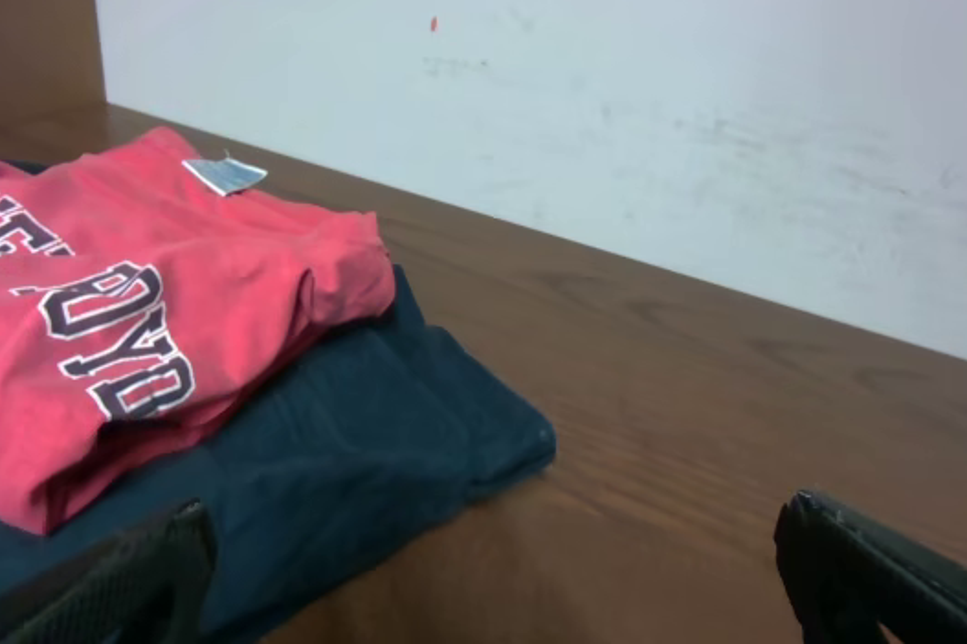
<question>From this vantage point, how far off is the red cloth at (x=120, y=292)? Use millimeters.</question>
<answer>approx. 222 mm</answer>
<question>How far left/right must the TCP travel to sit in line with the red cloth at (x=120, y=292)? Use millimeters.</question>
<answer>left: 142 mm</answer>
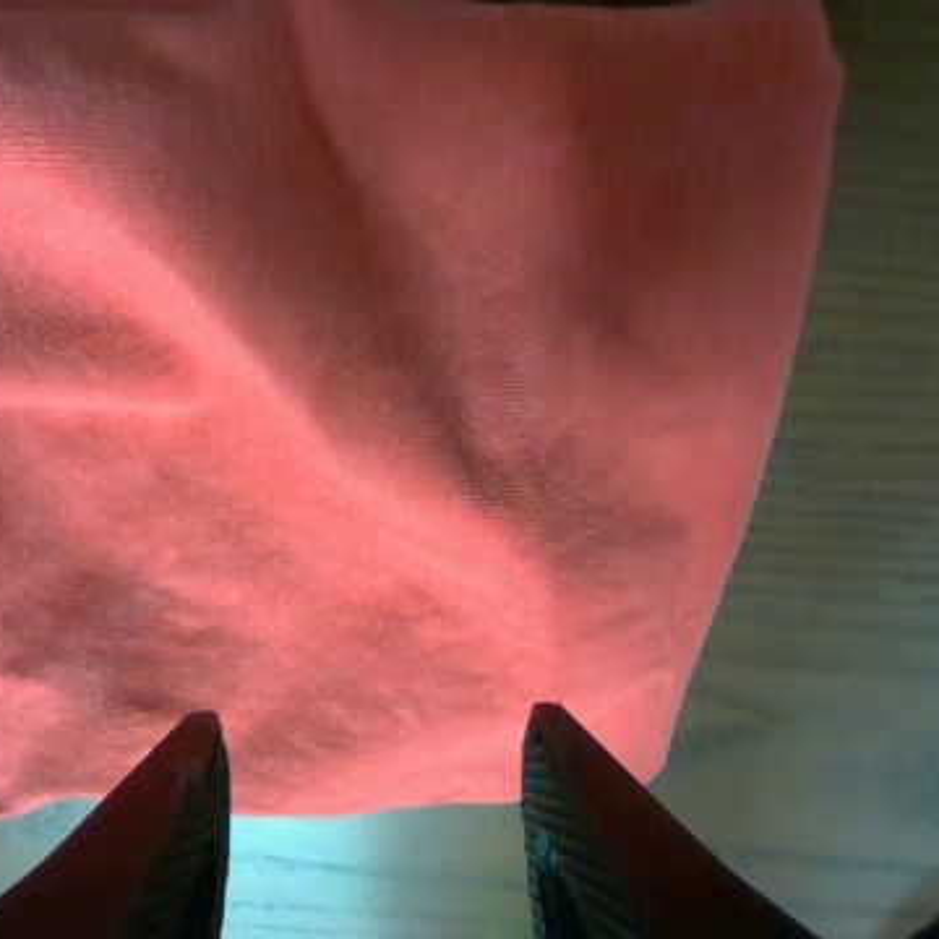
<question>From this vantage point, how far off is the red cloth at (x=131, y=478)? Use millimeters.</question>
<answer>approx. 151 mm</answer>
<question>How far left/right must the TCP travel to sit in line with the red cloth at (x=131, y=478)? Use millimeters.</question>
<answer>left: 43 mm</answer>
